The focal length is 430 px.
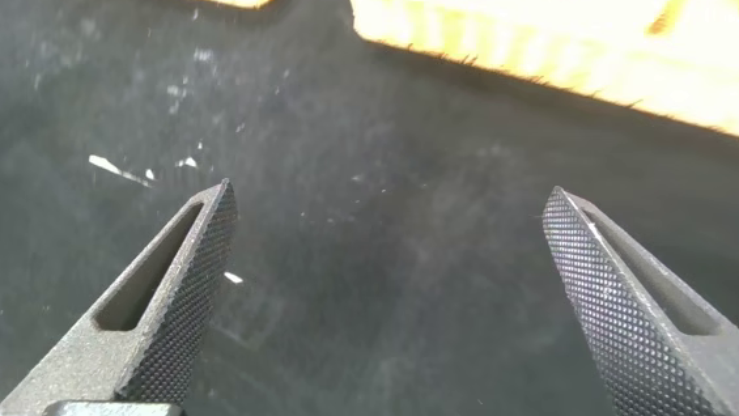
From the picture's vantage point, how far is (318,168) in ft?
1.273

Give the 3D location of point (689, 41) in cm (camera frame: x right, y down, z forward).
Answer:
(26.8, -13.9, 36.4)

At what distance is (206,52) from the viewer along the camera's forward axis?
0.467m

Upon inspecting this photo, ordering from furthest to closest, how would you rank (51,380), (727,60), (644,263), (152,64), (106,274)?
1. (152,64)
2. (106,274)
3. (727,60)
4. (644,263)
5. (51,380)

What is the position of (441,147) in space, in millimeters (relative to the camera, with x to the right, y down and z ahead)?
(62, -52, 372)

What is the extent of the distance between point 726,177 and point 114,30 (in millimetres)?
635

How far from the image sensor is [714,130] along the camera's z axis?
13.24 inches

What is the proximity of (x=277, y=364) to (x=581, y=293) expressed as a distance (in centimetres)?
27.4

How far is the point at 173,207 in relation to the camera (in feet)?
1.317

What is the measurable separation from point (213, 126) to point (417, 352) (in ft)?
0.965

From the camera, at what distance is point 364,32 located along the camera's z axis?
42.8 centimetres

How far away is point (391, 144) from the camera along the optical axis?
0.382m

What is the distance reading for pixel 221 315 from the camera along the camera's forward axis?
35.4cm

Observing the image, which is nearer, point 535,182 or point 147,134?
point 535,182

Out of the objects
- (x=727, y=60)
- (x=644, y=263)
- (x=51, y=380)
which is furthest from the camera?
(x=727, y=60)

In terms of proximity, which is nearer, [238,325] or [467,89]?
[238,325]

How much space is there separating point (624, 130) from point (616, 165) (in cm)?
3.3

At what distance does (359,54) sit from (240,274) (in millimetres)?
242

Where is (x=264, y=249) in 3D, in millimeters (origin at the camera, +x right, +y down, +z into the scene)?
(-92, 36, 369)

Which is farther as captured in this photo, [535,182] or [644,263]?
[535,182]

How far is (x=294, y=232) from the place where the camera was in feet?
1.213

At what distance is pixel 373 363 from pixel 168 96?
351 mm

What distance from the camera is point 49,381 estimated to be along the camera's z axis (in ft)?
0.228
